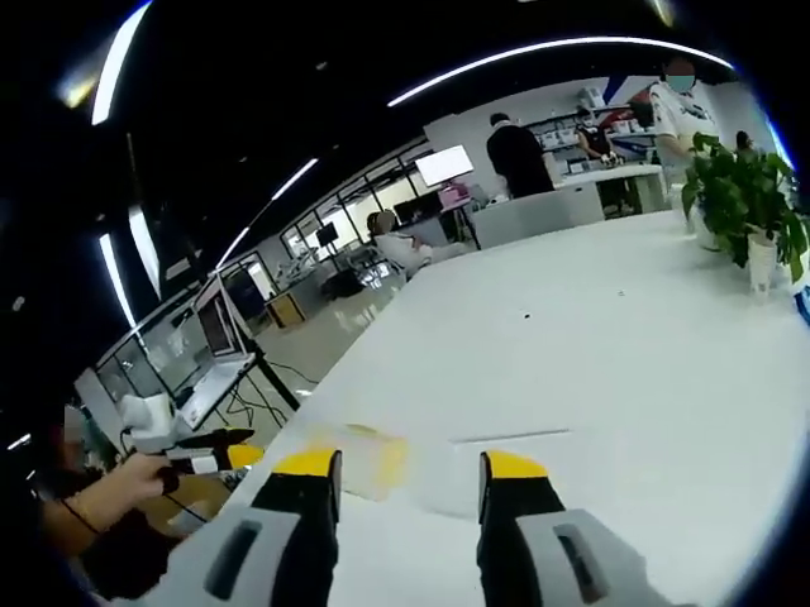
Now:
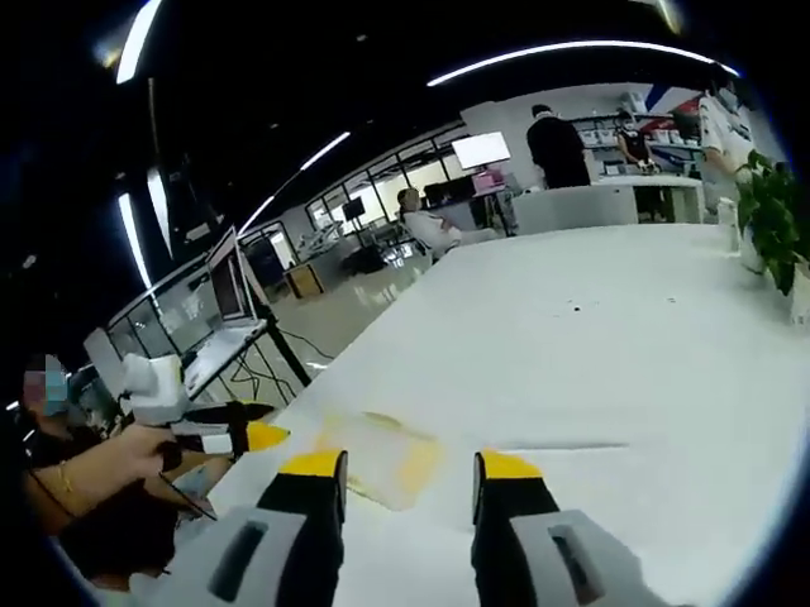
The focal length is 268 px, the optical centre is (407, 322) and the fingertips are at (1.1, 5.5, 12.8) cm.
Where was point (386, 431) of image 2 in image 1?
[363, 439]
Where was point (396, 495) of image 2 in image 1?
[374, 487]
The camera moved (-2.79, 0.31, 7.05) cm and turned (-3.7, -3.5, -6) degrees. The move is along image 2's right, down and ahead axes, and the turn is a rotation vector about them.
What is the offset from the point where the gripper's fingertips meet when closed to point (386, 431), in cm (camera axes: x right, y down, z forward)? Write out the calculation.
Same point in image 1: (363, 439)
Lens distortion: too large to triangulate
Depth ≈ 32.3 cm
Right of the camera ≈ -2.7 cm
Down from the camera ≈ 14.0 cm
Offset = (right, down, depth) − fingertips = (-2.7, 14.0, 32.3) − (1.1, 5.5, 12.8) = (-3.8, 8.5, 19.5) cm
Would the fingertips close on that exact spot? no
